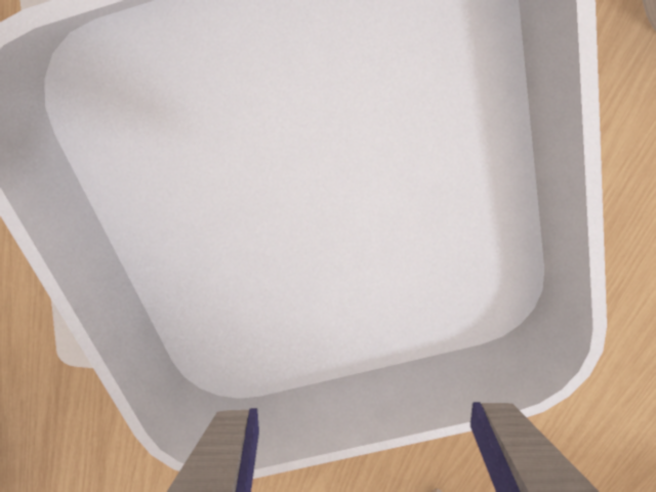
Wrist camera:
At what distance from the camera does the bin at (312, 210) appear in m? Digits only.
0.279
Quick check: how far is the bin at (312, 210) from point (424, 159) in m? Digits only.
0.065
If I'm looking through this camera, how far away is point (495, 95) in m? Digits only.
0.255
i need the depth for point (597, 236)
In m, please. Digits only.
0.226
